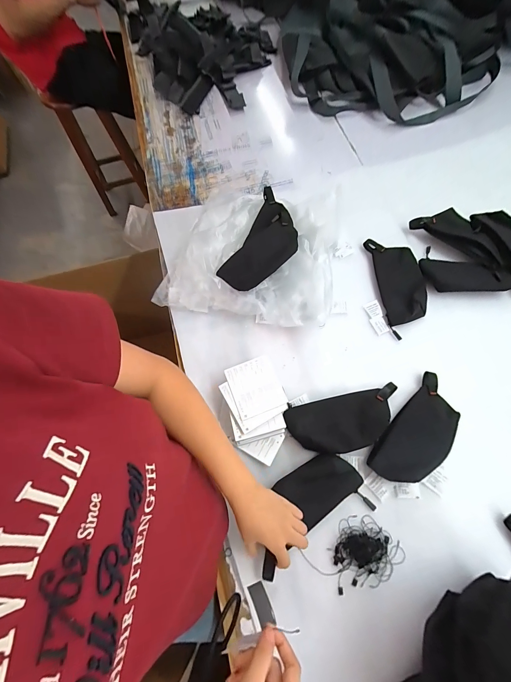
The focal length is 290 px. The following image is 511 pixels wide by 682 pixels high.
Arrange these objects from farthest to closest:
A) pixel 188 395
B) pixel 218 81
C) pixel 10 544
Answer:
pixel 218 81
pixel 188 395
pixel 10 544

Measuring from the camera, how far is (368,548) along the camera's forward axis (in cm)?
46.4

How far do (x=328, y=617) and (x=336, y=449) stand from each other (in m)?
0.25

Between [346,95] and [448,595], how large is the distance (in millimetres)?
1310

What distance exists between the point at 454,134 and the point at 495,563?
1.20 meters

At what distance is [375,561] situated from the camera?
460 mm

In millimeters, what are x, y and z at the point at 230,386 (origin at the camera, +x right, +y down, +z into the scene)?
(-48, 85, 538)

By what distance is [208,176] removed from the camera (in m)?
0.85

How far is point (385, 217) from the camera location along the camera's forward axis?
2.345ft

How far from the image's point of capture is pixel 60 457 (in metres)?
0.18

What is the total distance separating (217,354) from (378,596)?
0.49 m

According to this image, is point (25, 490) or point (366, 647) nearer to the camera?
point (25, 490)

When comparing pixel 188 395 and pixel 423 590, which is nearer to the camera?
pixel 188 395

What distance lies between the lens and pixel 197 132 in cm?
92.4

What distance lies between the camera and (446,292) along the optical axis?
646 millimetres

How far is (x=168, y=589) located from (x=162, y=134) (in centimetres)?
116.4

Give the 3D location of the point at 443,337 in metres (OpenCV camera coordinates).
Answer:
(0.395, -0.008, 0.603)

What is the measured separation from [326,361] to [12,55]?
163.3cm

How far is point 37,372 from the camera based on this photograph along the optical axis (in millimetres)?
193

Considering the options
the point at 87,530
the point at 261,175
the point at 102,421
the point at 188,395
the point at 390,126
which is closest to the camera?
the point at 87,530

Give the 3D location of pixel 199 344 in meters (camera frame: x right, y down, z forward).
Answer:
(-0.121, 0.007, 0.623)

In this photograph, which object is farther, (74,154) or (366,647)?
(74,154)

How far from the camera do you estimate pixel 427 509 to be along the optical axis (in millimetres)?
488
